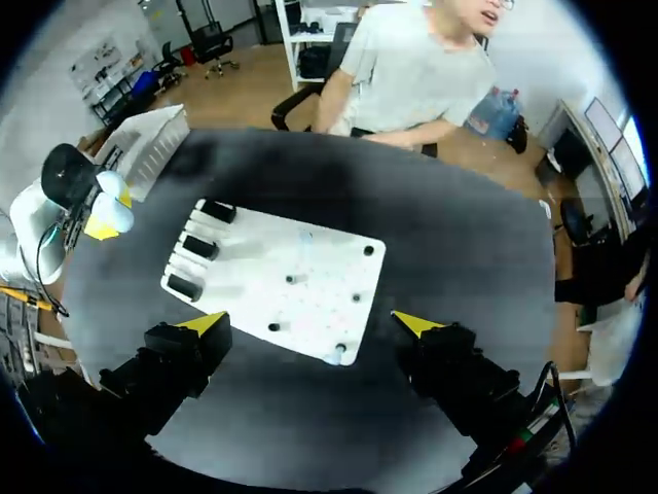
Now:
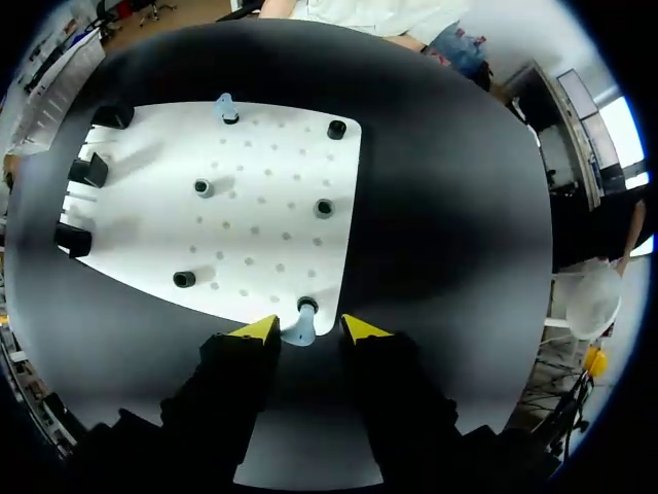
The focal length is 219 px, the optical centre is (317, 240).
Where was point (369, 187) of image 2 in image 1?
[385, 285]
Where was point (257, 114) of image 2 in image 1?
[324, 238]
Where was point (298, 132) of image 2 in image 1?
[346, 251]
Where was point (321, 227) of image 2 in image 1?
[353, 308]
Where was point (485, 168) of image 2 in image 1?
[479, 260]
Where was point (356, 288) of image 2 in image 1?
[370, 343]
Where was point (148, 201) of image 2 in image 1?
[252, 279]
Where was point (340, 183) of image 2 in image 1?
[367, 284]
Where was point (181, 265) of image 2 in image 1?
[273, 319]
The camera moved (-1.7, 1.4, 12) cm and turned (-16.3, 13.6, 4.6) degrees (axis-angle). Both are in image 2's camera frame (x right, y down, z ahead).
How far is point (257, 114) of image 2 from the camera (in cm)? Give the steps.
Same point in image 1: (324, 238)
Lens distortion: too large to triangulate
Depth ≈ 14.2 cm
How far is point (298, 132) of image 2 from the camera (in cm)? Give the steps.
Same point in image 1: (346, 251)
Lens distortion: too large to triangulate
Depth ≈ 14.4 cm
